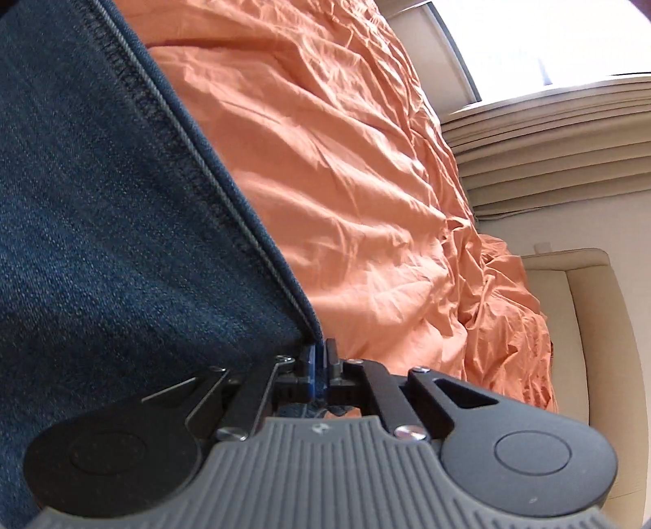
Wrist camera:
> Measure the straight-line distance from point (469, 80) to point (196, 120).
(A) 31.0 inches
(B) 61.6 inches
B
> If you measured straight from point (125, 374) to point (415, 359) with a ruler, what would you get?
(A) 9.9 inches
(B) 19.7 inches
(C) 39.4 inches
A
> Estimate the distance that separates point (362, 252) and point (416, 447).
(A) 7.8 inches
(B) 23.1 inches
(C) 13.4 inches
A
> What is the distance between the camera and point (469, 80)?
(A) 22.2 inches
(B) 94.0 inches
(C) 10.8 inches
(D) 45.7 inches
D
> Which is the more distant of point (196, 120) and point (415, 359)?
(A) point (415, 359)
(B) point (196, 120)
A
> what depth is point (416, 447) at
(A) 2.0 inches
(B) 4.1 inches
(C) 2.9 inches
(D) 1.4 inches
A
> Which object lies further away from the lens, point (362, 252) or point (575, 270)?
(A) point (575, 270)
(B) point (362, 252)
A
